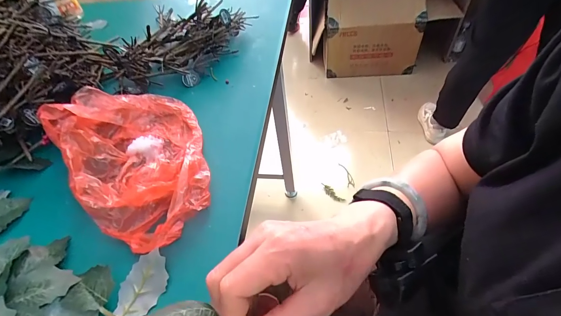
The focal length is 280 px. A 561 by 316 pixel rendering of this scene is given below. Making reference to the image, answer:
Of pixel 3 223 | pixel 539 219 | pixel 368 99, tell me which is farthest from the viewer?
pixel 368 99

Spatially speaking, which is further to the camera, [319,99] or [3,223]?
[319,99]

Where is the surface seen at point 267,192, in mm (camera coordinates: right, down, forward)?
(-54, 140, 1158)

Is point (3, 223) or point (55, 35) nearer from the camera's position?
point (3, 223)

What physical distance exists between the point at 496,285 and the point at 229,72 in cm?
41.9

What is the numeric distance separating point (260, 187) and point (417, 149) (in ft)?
2.450

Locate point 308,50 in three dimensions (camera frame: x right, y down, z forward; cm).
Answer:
(18.6, -70.7, 185.4)

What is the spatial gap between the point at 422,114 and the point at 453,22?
55.4 cm

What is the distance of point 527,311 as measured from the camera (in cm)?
17.7

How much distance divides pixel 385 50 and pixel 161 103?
1.372 metres

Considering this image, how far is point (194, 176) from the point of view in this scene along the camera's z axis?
31.3cm

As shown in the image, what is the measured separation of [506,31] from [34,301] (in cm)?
130.5

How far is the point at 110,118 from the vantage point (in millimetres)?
365

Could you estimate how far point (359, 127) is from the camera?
1389 mm

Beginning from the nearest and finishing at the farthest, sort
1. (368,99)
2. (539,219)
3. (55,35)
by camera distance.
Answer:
(539,219)
(55,35)
(368,99)

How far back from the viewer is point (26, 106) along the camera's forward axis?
0.369 meters

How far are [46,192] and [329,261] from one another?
0.353 metres

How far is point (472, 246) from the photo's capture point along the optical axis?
0.233m

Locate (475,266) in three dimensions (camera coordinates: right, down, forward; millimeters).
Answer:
(154, 86, 224)

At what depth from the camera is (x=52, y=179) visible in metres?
0.352

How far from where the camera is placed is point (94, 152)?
0.344m

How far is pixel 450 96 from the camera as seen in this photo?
109.1 cm

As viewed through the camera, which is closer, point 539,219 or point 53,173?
point 539,219
